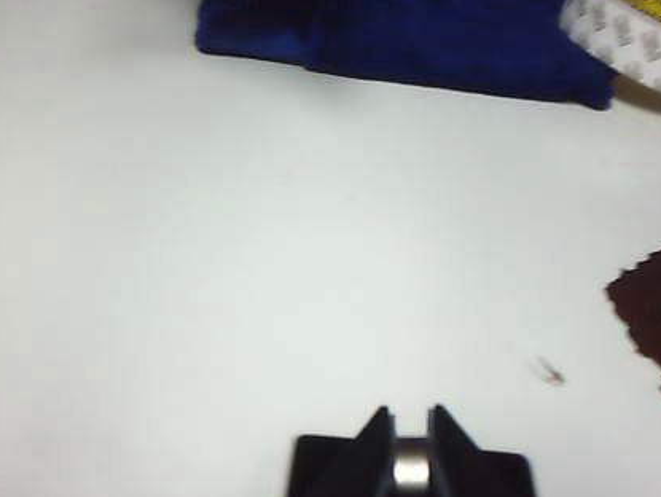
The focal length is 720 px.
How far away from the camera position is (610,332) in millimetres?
226

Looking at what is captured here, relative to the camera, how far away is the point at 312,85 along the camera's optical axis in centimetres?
34.3

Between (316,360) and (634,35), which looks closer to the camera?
(316,360)

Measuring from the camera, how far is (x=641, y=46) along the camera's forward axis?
0.336 metres

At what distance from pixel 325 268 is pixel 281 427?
0.065 m

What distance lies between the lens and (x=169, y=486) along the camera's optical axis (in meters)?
0.173

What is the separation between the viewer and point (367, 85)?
1.140ft

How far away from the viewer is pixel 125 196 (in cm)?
26.1

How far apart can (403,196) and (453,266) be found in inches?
1.67

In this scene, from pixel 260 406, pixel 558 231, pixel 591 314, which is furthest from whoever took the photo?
pixel 558 231

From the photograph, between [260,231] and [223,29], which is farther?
[223,29]

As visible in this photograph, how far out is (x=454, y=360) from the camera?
21.0cm

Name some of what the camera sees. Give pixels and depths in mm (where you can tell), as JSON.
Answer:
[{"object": "USB flash drive", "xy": [411, 464]}, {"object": "blue cloth", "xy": [389, 8], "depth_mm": 367}]

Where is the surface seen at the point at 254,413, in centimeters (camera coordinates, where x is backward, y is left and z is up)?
(-19.1, 2.0, -4.3)

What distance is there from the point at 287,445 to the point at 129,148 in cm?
15.0

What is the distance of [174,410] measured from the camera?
0.624 feet

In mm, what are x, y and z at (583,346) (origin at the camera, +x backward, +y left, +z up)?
(-220, -79, -31)

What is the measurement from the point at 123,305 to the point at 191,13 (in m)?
0.233
